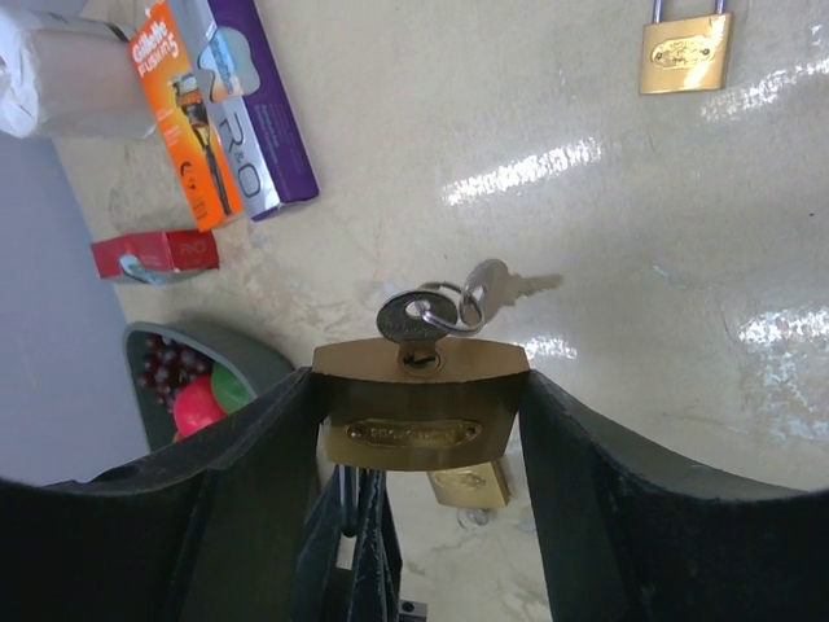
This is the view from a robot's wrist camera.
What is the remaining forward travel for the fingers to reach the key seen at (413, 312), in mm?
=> 5 mm
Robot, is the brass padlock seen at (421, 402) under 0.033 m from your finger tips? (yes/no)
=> yes
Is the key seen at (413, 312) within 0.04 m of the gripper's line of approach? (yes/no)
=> yes
